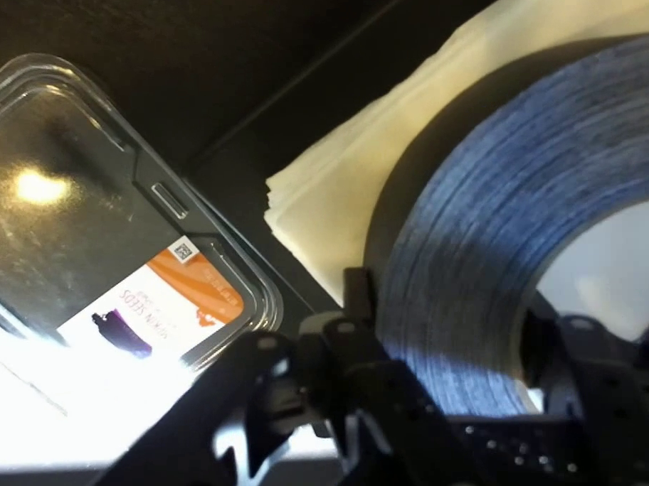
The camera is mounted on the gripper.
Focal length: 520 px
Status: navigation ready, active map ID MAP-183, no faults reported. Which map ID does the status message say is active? The active map ID is MAP-183.
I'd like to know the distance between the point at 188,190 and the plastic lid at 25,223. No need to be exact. Straight line: 8cm.
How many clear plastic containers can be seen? One clear container
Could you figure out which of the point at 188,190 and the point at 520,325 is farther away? the point at 188,190
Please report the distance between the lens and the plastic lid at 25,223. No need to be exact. The depth is 26cm.
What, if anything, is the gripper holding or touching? The gripper has its fingers around one side of a big blue-grey roll that looks like tape.
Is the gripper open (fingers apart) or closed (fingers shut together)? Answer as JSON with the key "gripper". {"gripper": "open"}
